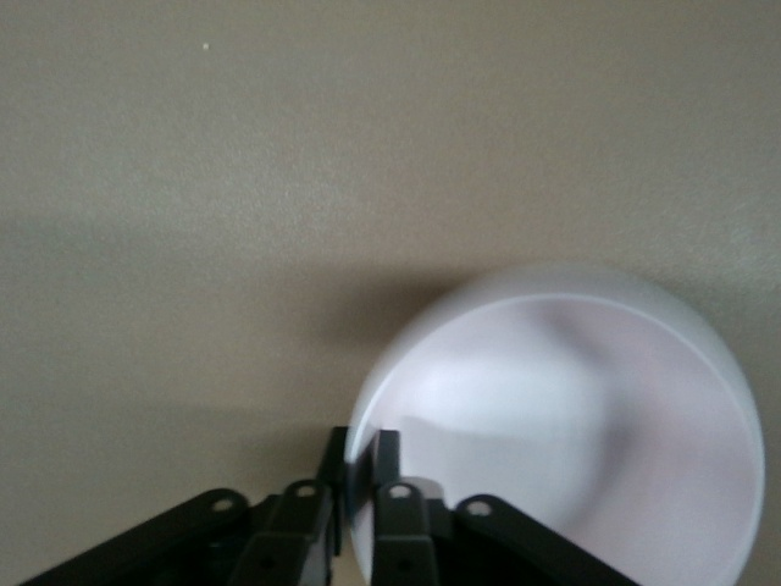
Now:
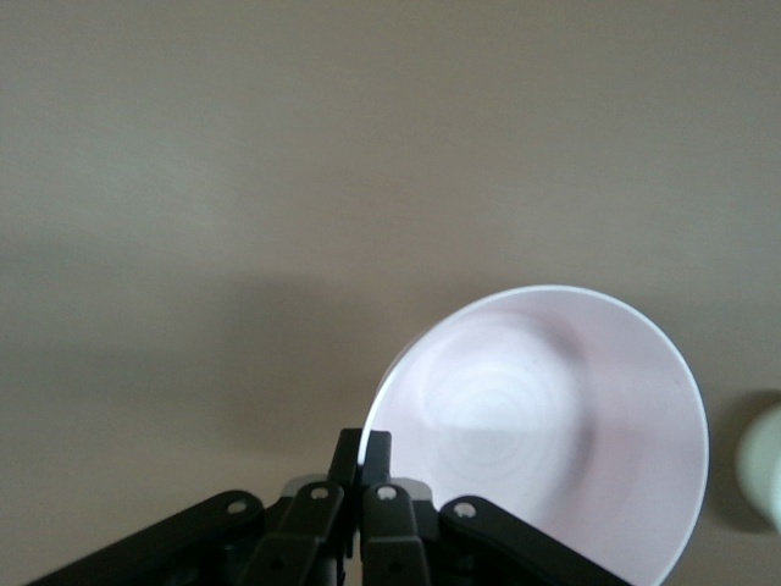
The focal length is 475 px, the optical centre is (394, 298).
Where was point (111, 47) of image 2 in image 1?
out of view
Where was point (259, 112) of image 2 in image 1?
out of view
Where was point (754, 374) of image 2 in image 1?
out of view
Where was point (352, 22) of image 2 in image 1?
out of view
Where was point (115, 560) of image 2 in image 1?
on the gripper
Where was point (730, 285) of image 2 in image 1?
out of view
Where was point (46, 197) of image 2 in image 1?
[494, 228]
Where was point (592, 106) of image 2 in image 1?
out of view
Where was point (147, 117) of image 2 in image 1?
[672, 84]
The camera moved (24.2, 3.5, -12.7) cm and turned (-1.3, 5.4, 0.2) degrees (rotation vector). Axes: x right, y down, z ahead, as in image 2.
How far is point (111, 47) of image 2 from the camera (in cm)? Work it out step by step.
Match in image 1: out of view, so can't triangulate
Depth by eye: about 29.5 cm
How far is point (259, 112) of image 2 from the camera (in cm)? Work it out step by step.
Match in image 1: out of view, so can't triangulate
Depth by eye: about 30.7 cm
